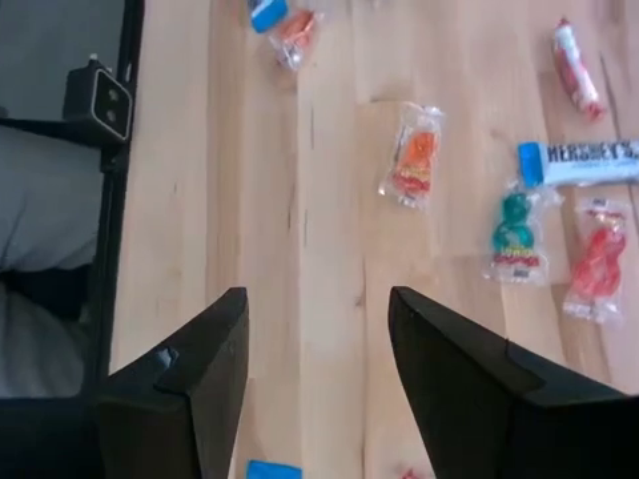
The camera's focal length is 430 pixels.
Question: Camera-wise, the surface at [33, 59] or the surface at [73, 176], which is closer?
Answer: The surface at [73, 176]

Question: Can you tell me which is farther away, the surface at [543, 373] or the surface at [212, 222]?
Answer: The surface at [212, 222]

Question: Compute the norm of the vector from the surface at [73, 176] to the surface at [212, 222]. Roughly is fine.
Answer: 15in

Question: Estimate depth: the surface at [526, 92]. Roughly is fine.
Answer: 13in

Question: Depth to the surface at [252, 48], please. Roughly is fine.
Answer: 14in

Question: Would you say the surface at [565, 289] lies more than 20in from where the camera is?
Answer: No

